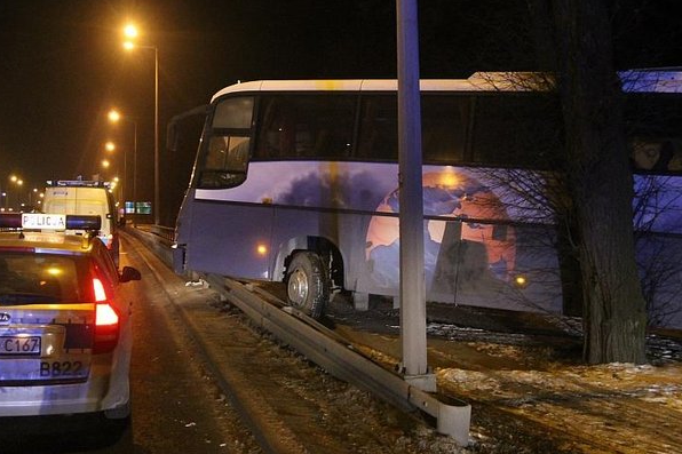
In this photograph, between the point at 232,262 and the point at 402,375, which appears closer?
the point at 402,375

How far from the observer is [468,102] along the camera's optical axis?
1091 cm

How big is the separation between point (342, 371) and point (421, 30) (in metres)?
17.3

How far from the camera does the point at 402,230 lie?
6625mm

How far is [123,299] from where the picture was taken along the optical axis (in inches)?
256

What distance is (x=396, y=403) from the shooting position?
645cm

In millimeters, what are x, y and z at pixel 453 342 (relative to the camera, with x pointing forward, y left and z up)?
(11113, -1695, -1744)

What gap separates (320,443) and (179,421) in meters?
1.64

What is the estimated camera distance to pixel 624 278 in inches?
358

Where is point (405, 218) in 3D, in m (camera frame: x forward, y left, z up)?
(6.61, -0.58, 0.07)

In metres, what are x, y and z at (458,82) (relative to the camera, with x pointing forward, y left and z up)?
(10.98, -1.74, 2.15)

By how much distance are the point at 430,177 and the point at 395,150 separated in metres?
0.78

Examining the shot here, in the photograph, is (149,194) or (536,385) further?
(149,194)

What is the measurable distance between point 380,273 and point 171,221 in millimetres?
50212

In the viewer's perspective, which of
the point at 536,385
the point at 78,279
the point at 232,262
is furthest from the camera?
the point at 232,262

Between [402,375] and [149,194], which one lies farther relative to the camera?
[149,194]

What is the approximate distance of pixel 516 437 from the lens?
6.05 meters

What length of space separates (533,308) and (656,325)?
5.26 feet

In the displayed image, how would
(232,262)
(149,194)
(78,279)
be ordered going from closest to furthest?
(78,279), (232,262), (149,194)

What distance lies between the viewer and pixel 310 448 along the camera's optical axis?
18.6 ft

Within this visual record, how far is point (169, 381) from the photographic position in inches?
332

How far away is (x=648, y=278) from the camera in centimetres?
988

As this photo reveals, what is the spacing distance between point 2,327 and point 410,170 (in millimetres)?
3658
